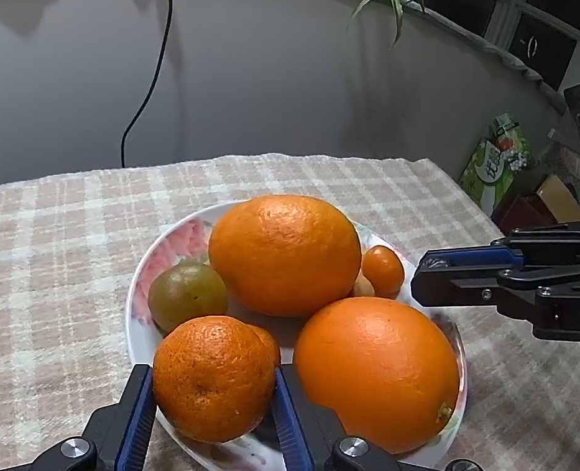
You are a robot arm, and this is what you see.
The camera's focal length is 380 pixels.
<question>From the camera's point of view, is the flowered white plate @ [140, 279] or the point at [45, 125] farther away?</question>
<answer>the point at [45, 125]</answer>
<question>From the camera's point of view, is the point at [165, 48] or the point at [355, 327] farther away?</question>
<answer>the point at [165, 48]</answer>
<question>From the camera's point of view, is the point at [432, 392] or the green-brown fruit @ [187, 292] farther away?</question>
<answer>the green-brown fruit @ [187, 292]</answer>
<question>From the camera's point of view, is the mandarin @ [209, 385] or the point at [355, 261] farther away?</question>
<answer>the point at [355, 261]</answer>
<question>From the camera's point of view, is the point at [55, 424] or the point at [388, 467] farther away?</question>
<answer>the point at [55, 424]</answer>
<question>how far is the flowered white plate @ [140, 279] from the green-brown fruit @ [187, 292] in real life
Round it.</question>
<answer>3 cm</answer>
